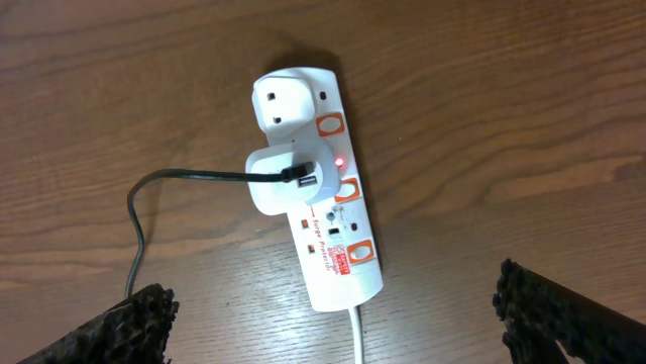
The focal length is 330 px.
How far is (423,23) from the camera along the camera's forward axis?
0.27 meters

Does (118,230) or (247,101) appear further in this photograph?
(118,230)

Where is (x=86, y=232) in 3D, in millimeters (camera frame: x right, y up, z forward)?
(-237, -52, 329)

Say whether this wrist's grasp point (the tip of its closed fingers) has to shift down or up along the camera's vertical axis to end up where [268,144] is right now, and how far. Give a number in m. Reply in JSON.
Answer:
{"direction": "up", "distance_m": 0.064}

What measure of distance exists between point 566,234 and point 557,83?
0.13 meters

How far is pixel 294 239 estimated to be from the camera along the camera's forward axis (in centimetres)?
28.2

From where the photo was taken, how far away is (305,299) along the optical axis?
31.6cm

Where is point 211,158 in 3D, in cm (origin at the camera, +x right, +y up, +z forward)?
(-10.0, 2.0, 30.3)

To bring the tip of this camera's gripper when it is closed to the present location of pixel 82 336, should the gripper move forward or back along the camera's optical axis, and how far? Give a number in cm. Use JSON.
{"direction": "back", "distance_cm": 2.9}

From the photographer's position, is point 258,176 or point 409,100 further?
point 409,100

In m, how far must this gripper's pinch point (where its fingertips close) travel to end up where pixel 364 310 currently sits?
0.24

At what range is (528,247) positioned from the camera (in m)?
0.29

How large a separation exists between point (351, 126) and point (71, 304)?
348mm

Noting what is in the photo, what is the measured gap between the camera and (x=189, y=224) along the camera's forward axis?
0.32 metres

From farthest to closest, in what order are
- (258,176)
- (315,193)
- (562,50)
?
(562,50) > (315,193) > (258,176)

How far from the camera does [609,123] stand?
0.876 feet

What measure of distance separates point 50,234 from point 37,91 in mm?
142

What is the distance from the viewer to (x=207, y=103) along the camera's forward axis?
0.29 metres

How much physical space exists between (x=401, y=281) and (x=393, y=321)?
1.60 inches

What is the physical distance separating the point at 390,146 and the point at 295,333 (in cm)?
20.3

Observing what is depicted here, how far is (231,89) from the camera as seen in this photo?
291 millimetres

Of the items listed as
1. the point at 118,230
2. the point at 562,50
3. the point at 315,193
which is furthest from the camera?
the point at 118,230

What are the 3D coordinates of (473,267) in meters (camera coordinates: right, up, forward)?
(0.139, -0.079, 0.295)

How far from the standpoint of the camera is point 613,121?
0.27 meters

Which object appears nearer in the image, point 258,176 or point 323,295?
point 258,176

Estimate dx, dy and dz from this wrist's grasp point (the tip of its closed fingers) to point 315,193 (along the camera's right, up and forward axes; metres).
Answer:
(-0.003, 0.025, 0.141)

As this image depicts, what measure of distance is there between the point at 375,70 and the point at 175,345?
33.8 cm
